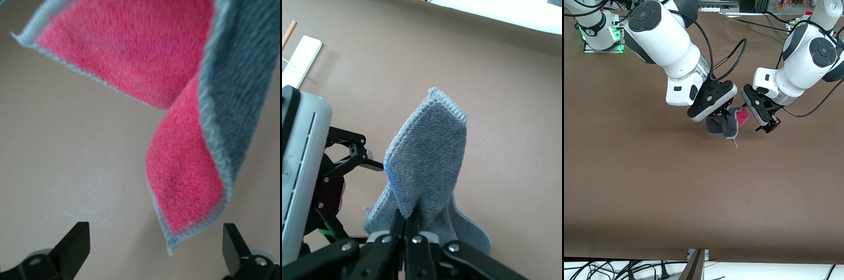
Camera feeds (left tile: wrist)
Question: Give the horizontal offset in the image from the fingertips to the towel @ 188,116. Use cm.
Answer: 1.8 cm right

